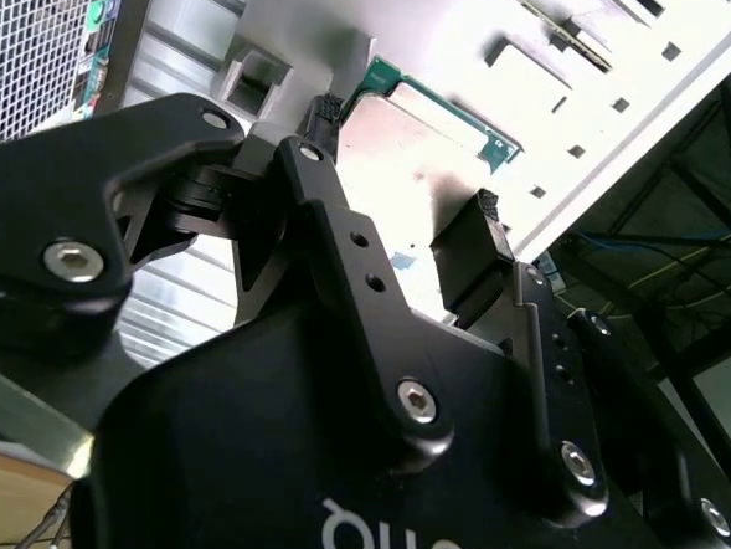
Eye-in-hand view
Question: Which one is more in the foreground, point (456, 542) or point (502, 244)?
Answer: Point (456, 542).

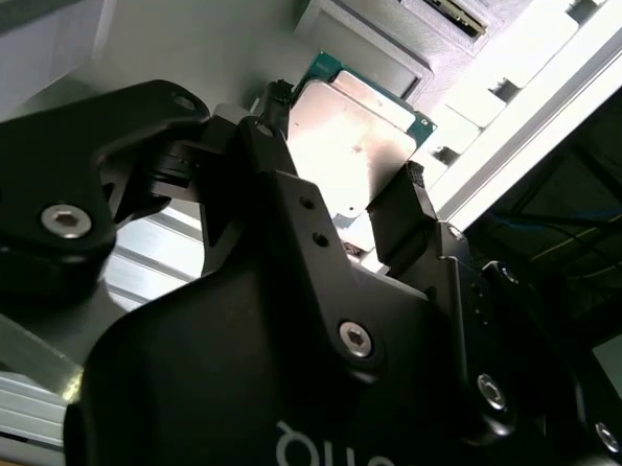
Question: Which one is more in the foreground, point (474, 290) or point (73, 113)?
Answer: Point (73, 113).

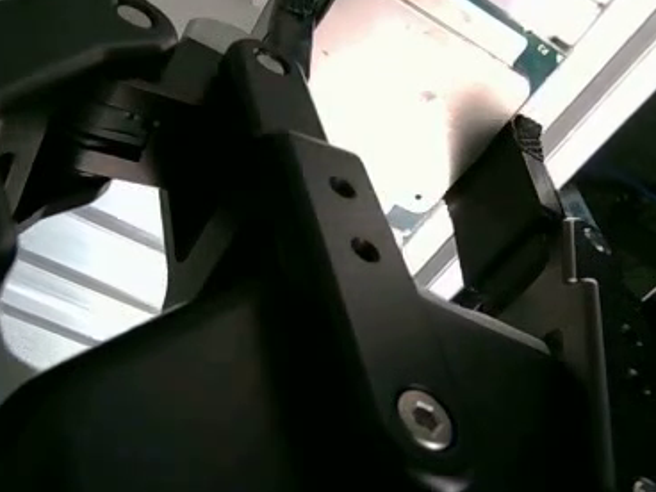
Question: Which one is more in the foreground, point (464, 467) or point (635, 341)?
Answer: Point (464, 467).

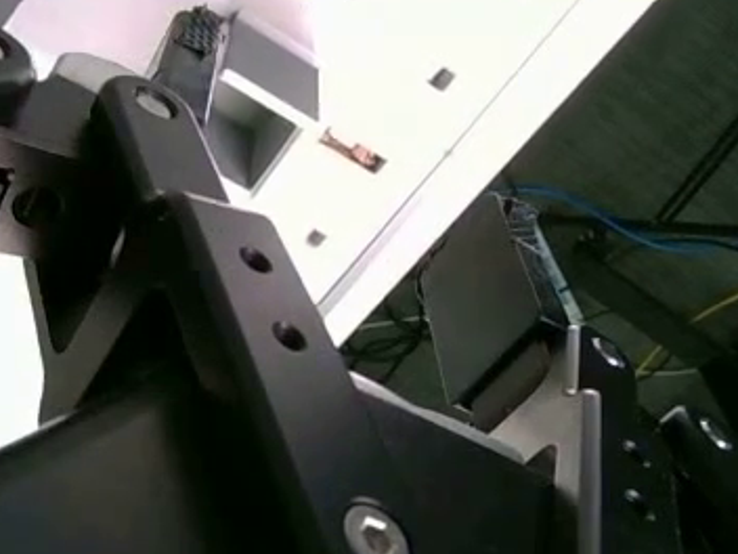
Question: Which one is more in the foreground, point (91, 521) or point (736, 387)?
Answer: Point (91, 521).

